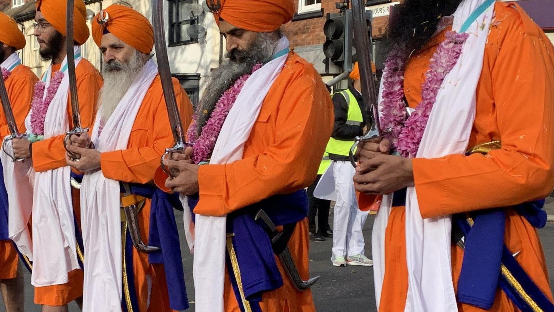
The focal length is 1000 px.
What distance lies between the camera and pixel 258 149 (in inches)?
136

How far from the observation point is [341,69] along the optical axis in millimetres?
13040

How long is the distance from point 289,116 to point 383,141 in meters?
0.78

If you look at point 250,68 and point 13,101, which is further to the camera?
point 13,101

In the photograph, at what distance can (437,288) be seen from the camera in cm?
256

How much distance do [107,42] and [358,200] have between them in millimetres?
1979

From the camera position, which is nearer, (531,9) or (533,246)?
(533,246)

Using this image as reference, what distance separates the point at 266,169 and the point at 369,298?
16.3 feet

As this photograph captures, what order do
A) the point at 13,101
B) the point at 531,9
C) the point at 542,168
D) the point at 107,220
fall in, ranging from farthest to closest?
the point at 531,9 > the point at 13,101 > the point at 107,220 > the point at 542,168

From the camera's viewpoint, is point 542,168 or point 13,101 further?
point 13,101

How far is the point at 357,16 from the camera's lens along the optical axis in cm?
258

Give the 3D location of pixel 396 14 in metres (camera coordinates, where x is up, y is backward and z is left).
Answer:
(0.39, -2.82, -0.33)

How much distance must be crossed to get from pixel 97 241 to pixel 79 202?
64 centimetres

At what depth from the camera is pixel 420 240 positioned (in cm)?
263

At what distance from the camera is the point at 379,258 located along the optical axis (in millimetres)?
2802

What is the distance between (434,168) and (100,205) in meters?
2.11

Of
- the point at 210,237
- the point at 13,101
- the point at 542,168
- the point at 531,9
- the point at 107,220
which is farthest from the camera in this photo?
the point at 531,9

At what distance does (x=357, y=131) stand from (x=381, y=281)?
721cm

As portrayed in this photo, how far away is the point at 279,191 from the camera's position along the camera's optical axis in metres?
3.38

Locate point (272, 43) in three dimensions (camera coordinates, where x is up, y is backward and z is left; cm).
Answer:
(41, -363, 2)

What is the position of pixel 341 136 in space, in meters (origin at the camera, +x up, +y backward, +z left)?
(0.19, -10.02, -0.64)

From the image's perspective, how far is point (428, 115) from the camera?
2.66m

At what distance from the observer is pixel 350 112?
10.4m
